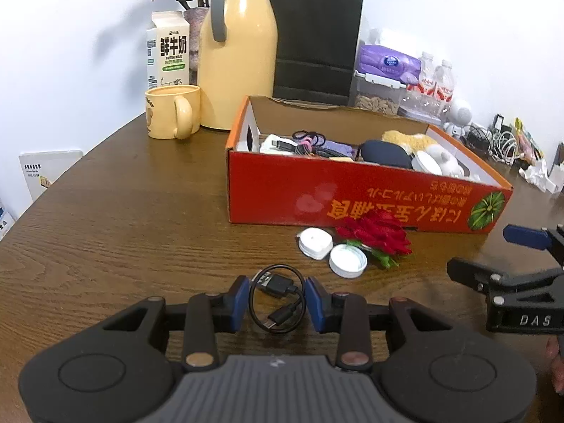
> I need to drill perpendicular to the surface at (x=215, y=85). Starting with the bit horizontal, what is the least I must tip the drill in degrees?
about 3 degrees
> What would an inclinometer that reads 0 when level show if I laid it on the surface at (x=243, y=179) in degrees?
about 88 degrees
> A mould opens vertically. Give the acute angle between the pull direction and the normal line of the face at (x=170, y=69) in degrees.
about 89 degrees
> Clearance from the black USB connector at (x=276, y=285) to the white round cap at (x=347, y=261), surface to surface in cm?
about 4.3 cm
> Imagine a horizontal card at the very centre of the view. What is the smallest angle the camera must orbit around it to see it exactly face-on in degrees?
about 54 degrees
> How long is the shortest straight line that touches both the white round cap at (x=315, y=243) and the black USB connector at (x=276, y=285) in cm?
about 4.5 cm
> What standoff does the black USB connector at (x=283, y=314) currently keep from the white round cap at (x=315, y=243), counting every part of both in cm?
about 5.6 cm
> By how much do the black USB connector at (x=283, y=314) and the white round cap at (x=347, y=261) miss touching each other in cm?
about 5.0 cm
